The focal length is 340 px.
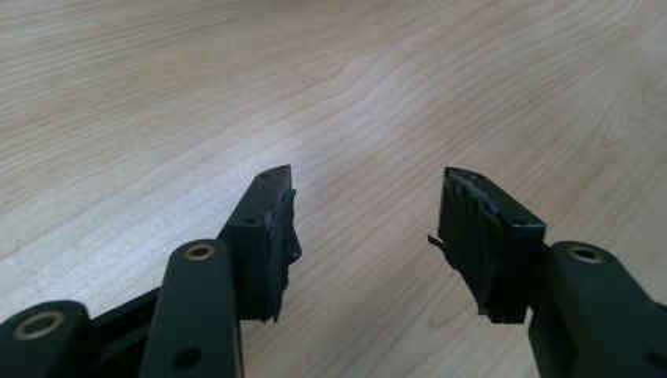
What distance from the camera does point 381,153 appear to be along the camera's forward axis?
17.6cm

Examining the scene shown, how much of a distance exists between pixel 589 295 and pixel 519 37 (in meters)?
0.24

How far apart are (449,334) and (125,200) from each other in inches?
5.87

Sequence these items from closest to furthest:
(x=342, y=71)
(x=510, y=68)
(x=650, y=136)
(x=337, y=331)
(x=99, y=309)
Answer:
(x=99, y=309) < (x=337, y=331) < (x=342, y=71) < (x=510, y=68) < (x=650, y=136)

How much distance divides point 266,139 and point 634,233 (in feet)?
0.77

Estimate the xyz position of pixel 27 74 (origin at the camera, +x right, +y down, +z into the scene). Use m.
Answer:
(-0.123, -0.046, 0.137)

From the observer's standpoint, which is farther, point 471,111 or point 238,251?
point 471,111

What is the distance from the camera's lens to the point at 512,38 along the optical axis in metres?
0.24

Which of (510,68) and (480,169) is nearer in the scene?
(480,169)

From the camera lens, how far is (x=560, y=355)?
65 millimetres

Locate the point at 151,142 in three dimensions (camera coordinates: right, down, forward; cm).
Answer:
(-7.6, -2.0, 14.3)

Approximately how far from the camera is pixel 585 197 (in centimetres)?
21.1

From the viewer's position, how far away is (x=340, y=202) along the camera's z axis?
6.30 inches

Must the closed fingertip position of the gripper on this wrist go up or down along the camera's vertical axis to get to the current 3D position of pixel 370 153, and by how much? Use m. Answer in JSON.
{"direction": "up", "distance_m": 0.020}

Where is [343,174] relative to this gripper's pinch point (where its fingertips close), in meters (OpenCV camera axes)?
(-0.005, -0.009, 0.054)

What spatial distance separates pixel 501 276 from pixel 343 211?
0.09 m

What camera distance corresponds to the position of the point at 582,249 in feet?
0.23

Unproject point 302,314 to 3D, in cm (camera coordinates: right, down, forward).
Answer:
(-1.3, 5.1, 13.9)

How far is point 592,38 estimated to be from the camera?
10.73 inches

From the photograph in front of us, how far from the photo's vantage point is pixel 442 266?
6.49 inches

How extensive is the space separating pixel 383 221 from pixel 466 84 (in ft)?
0.36

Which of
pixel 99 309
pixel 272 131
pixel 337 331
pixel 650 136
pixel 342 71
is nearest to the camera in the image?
pixel 99 309

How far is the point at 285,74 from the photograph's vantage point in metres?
0.17

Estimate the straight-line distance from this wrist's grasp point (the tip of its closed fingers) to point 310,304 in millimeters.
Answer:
58

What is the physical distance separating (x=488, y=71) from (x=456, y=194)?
162mm

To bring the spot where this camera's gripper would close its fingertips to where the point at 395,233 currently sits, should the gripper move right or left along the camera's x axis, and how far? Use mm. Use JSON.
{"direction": "right", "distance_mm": 20}

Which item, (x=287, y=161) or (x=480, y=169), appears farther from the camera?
(x=480, y=169)
